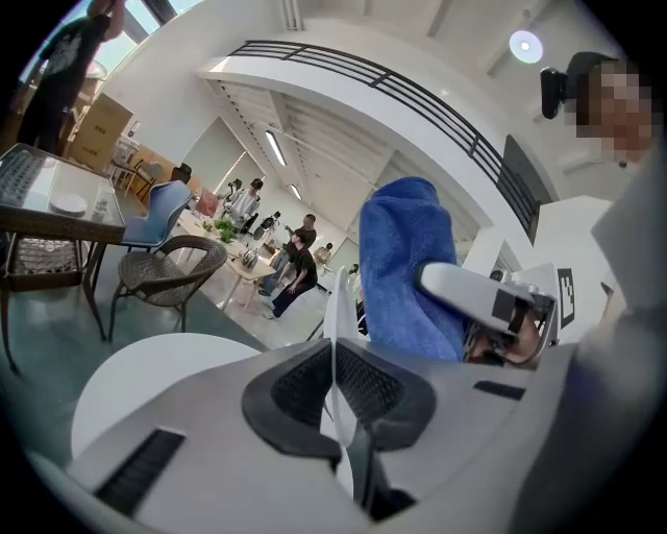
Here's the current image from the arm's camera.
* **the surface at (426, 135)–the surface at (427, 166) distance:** 34 centimetres
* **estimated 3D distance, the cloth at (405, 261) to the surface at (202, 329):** 153 centimetres
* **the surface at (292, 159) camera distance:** 341 centimetres
